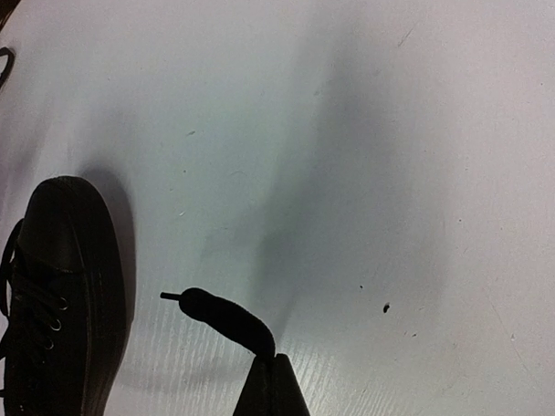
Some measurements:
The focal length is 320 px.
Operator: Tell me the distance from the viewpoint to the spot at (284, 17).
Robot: 18.8cm.
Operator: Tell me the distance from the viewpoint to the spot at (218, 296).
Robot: 17.2cm.
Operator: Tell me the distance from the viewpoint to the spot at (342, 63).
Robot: 17.7cm.
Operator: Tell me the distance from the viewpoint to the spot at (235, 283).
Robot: 17.1cm.
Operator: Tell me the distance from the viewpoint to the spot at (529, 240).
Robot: 14.6cm.
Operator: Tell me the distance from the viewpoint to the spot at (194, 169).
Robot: 18.4cm.
